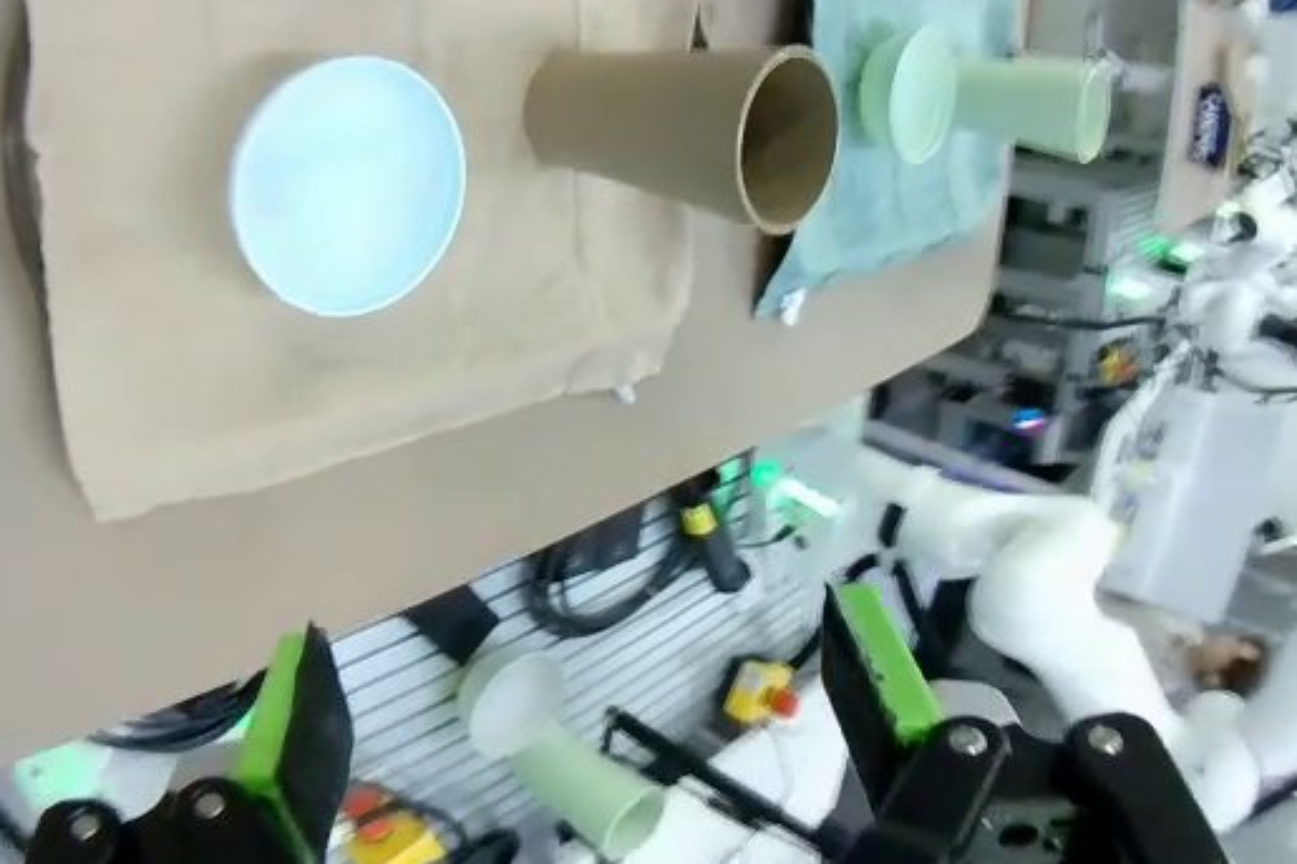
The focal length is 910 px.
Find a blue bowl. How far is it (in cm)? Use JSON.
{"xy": [346, 187], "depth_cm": 39.3}
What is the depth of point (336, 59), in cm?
41.0
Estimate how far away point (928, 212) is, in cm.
87.7
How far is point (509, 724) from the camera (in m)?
0.782
